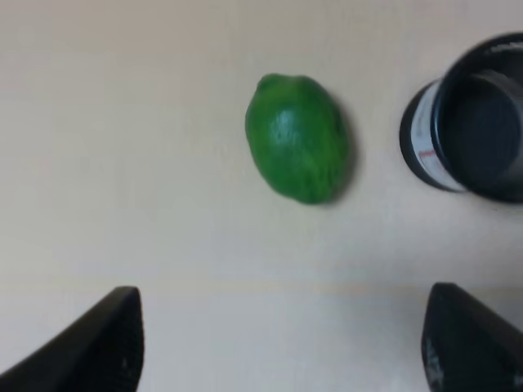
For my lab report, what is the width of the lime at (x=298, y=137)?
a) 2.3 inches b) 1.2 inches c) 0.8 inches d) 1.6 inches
a)
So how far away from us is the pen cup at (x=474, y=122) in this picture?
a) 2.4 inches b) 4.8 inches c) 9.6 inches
c)
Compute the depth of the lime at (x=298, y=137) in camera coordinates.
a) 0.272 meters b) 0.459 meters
a)
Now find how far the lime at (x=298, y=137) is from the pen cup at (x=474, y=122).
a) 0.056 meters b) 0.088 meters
b)
